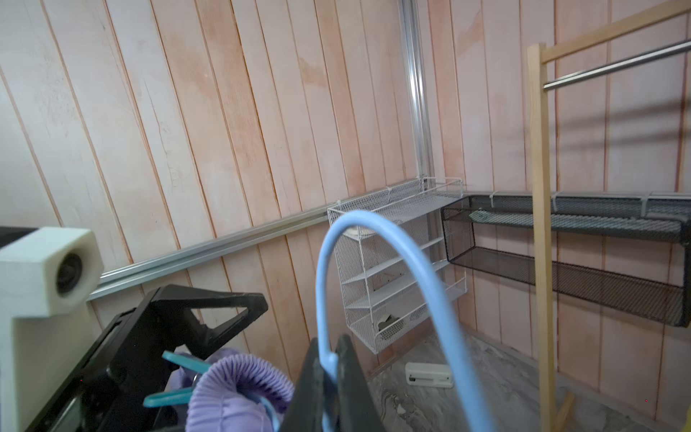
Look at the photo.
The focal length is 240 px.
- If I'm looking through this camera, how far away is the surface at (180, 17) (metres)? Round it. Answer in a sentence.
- The surface at (180, 17) lies at roughly 0.44 m from the camera.
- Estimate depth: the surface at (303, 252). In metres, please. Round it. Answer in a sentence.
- The distance between the lens and the surface at (303, 252) is 0.57 m.
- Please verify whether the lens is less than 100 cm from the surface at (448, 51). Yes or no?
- yes
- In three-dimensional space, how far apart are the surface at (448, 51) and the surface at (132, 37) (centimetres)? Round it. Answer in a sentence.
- The straight-line distance between the surface at (448, 51) and the surface at (132, 37) is 67 cm.
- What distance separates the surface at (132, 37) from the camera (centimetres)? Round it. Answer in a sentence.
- Seen from the camera, the surface at (132, 37) lies at a depth of 41 cm.
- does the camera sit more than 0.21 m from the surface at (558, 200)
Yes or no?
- yes
